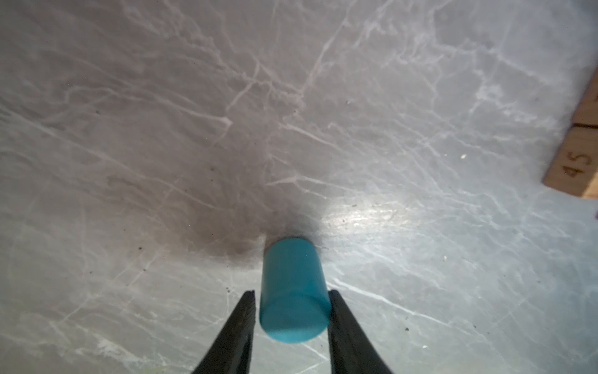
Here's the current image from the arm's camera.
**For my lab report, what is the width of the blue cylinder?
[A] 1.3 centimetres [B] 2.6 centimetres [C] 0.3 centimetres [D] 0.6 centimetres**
[B] 2.6 centimetres

